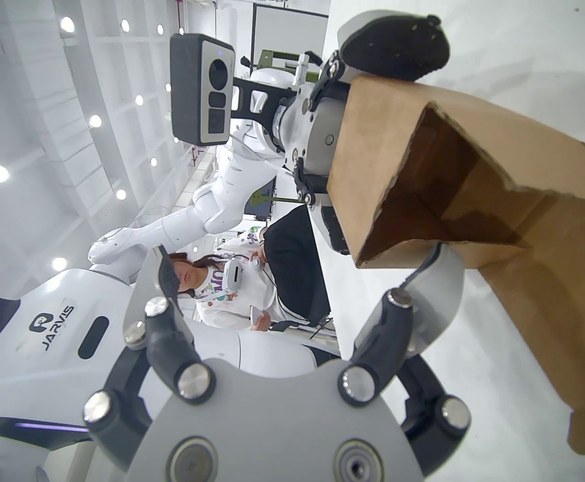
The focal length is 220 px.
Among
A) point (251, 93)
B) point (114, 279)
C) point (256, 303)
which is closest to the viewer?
point (251, 93)

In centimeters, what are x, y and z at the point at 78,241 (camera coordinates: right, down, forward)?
(-394.6, 28.8, 383.7)

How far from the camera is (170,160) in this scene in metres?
5.912

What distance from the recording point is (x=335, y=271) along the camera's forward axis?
1.282 ft

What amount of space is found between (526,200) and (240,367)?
47.9cm

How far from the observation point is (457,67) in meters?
0.141

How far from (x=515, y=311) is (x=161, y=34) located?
284.86 inches

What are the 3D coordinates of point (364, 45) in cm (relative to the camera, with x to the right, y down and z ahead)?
(3.7, -8.9, 10.3)

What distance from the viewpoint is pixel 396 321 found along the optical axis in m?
0.067

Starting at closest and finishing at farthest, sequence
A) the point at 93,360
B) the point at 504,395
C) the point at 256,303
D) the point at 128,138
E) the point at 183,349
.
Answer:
1. the point at 183,349
2. the point at 504,395
3. the point at 93,360
4. the point at 256,303
5. the point at 128,138

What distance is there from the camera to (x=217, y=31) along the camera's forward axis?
5.125 meters

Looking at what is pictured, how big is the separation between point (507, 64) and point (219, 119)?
0.181 meters

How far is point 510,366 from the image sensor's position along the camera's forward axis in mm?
102

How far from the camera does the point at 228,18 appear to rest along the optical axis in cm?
490.6

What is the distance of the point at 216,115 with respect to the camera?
0.157 metres

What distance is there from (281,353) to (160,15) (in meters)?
7.236

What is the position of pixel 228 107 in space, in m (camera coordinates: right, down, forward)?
(-0.046, -0.090, 0.163)

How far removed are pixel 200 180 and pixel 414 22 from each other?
6.830 m

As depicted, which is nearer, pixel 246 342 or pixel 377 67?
pixel 377 67

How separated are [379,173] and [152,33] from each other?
273.29 inches

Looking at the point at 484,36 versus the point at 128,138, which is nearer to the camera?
the point at 484,36

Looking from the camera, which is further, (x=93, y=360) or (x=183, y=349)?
(x=93, y=360)

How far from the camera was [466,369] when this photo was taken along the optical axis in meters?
0.128
